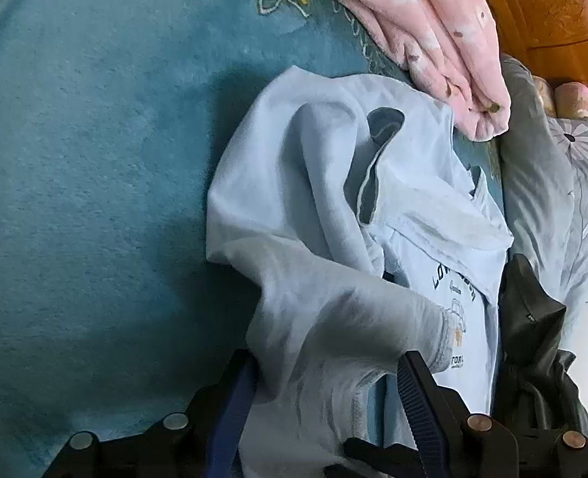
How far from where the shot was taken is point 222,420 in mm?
77

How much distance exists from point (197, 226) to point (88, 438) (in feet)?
0.260

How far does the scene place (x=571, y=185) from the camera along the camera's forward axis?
52.2cm

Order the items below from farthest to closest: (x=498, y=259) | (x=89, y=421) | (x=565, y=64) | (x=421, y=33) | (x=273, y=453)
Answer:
1. (x=565, y=64)
2. (x=498, y=259)
3. (x=421, y=33)
4. (x=273, y=453)
5. (x=89, y=421)

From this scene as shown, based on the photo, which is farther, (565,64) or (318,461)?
(565,64)

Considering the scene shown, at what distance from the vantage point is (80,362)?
3.28 inches

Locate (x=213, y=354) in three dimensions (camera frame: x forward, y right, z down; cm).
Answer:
(11.7, -3.0, 4.2)

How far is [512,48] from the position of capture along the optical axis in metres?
0.799

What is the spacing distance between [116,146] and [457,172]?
33.6cm

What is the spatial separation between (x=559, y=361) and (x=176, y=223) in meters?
0.621

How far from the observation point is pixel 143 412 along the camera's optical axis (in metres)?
0.094

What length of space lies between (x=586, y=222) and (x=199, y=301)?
1.118 meters

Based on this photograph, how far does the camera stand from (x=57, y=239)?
84 millimetres

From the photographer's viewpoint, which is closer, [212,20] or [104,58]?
[104,58]

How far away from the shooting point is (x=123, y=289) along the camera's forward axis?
97 mm

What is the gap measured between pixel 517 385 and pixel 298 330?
0.537 metres

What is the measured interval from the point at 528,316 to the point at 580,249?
0.622 meters

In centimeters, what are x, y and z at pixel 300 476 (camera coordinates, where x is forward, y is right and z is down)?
(13.0, 0.1, 11.0)

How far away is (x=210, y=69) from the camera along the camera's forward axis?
0.414 feet

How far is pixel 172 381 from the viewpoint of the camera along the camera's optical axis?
10.4 centimetres

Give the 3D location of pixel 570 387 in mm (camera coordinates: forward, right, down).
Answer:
(387, 467, 243)

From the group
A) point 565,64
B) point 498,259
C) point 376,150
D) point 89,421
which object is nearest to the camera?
point 89,421

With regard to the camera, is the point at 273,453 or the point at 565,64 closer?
the point at 273,453
